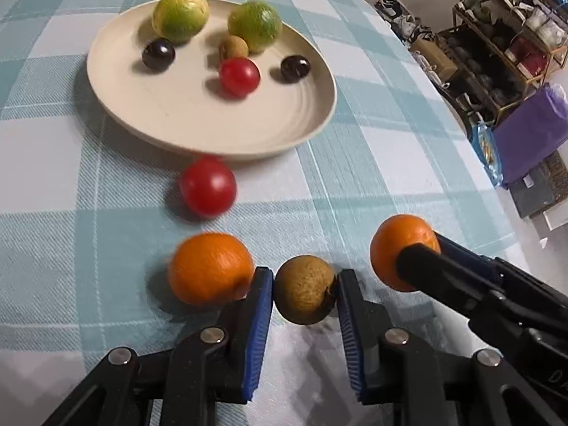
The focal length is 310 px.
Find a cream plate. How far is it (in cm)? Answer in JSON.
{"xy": [193, 129], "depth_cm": 21.8}
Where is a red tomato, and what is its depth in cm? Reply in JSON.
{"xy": [208, 187], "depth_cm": 17.1}
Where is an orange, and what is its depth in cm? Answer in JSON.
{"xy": [211, 268], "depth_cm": 13.3}
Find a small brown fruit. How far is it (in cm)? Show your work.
Location: (304, 297)
Opposite edges: (302, 325), (307, 255)
Size in the image = √((307 − 302)² + (325 − 255)²) = 70 px
Actual size ≈ 3.1 cm
Depth = focal length × actual size ÷ size in the image = 310 × 3.1 ÷ 70 = 13.7 cm
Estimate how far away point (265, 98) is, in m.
0.264
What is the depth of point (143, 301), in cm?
14.7
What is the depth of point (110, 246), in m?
0.152
